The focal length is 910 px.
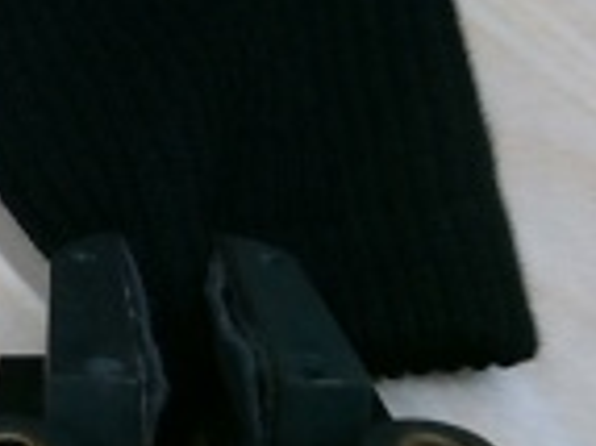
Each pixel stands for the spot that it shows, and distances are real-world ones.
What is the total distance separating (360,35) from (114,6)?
0.029 m

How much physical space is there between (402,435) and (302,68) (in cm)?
4.8

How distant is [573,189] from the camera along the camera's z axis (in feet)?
0.450

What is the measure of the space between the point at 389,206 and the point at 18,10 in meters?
0.048

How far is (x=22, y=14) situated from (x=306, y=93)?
3.4 centimetres

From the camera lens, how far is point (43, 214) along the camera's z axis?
0.312 ft

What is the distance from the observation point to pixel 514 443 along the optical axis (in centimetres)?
11.9

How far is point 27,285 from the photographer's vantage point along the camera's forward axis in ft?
0.350

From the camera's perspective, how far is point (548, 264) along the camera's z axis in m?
0.132

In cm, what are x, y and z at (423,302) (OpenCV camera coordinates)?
(1.2, 0.8, 10.1)

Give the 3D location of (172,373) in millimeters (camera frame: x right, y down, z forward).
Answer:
(-13, 15, 90)

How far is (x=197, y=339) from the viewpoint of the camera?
0.300 feet

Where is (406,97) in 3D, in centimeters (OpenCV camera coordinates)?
(1.1, -1.4, 10.9)

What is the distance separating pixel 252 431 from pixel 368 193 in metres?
0.036

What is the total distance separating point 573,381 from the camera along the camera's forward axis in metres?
0.128

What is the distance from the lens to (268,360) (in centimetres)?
7.5

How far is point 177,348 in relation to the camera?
0.298ft
